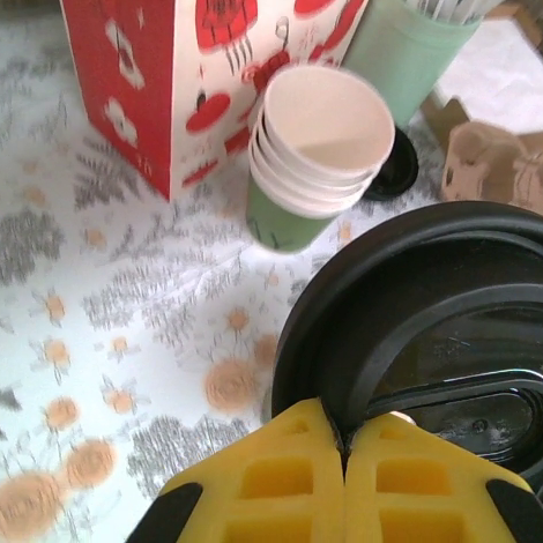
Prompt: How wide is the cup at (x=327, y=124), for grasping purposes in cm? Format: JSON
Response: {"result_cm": 8.5}

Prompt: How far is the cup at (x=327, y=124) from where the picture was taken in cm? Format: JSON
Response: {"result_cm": 29.3}

